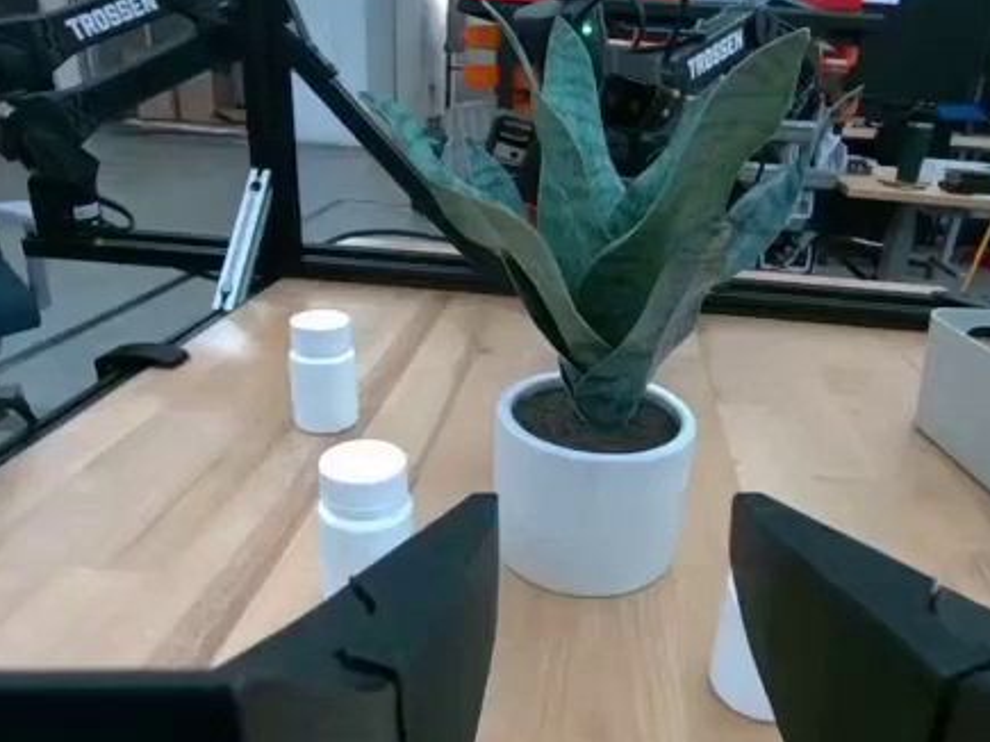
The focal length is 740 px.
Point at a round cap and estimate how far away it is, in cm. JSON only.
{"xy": [322, 324], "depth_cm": 44.8}
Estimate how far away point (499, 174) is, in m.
0.27
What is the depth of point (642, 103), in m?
0.54
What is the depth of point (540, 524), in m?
0.33
